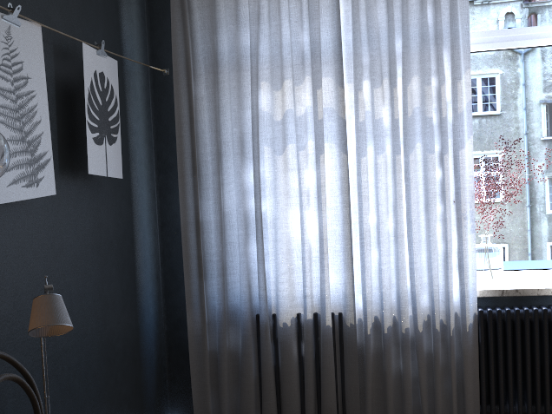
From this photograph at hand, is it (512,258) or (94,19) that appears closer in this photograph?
(94,19)

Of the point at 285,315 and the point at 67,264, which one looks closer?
the point at 67,264

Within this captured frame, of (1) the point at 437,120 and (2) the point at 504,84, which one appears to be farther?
(2) the point at 504,84

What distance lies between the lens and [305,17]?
13.9 ft

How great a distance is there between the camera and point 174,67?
430cm

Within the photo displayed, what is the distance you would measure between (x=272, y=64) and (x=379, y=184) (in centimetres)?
87

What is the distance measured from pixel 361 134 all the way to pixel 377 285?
81 centimetres

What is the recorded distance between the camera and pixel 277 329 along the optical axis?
14.0 ft

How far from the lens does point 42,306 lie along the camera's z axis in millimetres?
1971

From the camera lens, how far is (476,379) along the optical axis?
407 centimetres

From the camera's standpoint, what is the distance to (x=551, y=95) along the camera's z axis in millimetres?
4351

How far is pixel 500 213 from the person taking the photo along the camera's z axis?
4402mm

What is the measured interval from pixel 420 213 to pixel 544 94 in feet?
3.34

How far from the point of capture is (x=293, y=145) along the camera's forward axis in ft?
13.9

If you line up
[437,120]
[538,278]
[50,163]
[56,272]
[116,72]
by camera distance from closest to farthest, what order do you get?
[50,163] < [56,272] < [116,72] < [437,120] < [538,278]

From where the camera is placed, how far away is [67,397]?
3.23 m

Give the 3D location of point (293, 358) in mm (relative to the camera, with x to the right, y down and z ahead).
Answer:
(98, 840, 4221)

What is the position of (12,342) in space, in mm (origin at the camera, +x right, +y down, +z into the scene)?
(-980, 504, 2819)

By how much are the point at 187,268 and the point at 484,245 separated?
1.64m

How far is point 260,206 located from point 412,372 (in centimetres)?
122

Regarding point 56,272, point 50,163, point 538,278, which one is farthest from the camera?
point 538,278

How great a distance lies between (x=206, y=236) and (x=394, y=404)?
1.39m

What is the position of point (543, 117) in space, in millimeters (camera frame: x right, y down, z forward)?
(1491, -495, 4359)
